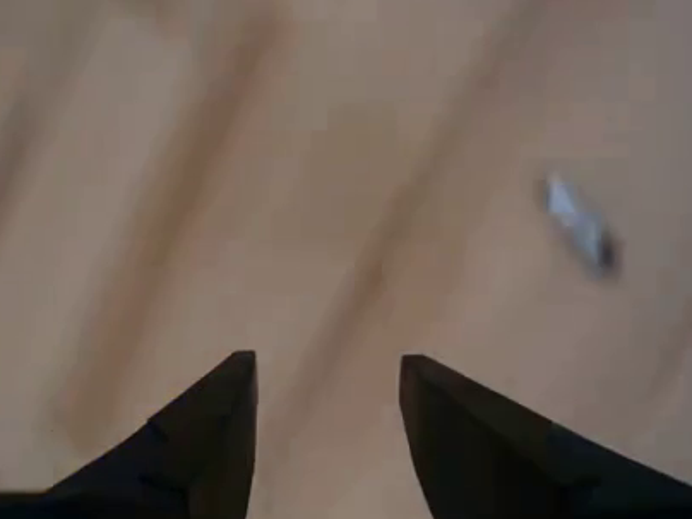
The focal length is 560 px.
Q: Which is nearer to us in this shot, point (254, 19) or point (687, 208)?
A: Point (254, 19)
Q: Tell me whether point (144, 21) is closer to the camera than point (360, 340). True or false?
A: True
Q: What is the depth value of point (12, 345)? Round it.
A: 22 centimetres
Q: What distance is there between point (254, 19) and point (687, 208)? Round it.
A: 18 centimetres
Q: Please tell me the depth of point (590, 434) as seen from the camera. Round it.
A: 25 centimetres
Q: Tell me how far into the scene point (168, 83) sits, measured from the camera. Round it.
A: 20 centimetres
